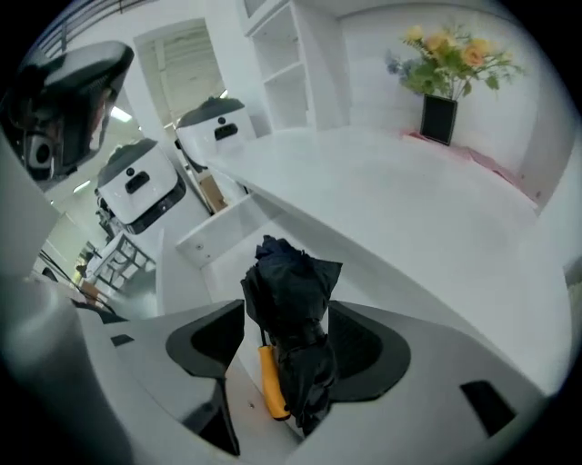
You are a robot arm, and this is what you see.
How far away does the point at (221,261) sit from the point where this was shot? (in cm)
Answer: 28.5 cm
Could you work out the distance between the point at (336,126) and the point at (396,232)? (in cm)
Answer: 56.2 cm
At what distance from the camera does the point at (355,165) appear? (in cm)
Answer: 20.6 cm
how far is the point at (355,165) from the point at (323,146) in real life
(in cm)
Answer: 13.7 cm
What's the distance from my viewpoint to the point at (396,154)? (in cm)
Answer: 21.5 cm
